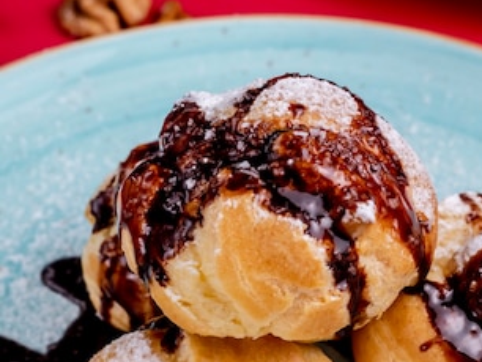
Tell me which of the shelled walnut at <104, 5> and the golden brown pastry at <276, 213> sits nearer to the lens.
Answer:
golden brown pastry
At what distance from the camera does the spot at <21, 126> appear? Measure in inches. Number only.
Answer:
18.0
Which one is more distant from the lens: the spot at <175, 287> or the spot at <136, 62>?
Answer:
spot at <136, 62>
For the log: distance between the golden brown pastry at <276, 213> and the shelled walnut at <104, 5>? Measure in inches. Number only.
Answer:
8.3
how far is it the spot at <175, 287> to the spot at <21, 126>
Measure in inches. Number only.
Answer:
5.0
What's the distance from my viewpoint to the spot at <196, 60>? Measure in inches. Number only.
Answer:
18.9
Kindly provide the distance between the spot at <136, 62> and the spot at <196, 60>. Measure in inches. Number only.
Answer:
0.6
